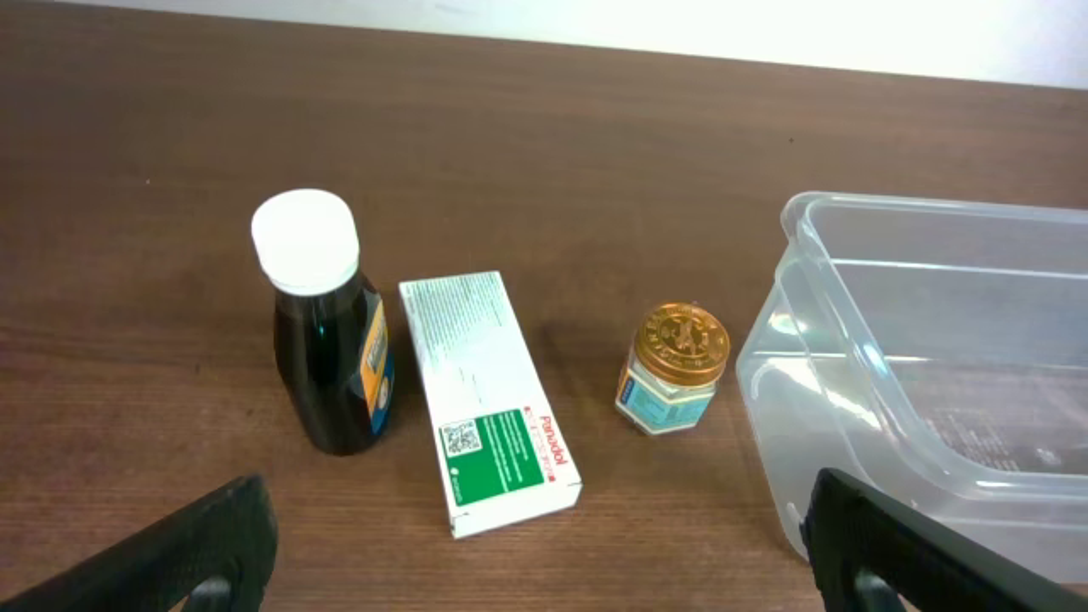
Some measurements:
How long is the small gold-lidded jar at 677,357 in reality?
about 6.2 centimeters
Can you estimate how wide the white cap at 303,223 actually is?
about 3.0 centimeters
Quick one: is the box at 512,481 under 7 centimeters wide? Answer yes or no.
yes
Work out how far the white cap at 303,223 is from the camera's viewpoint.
about 17.2 centimeters
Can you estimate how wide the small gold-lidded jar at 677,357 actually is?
about 3.8 centimeters
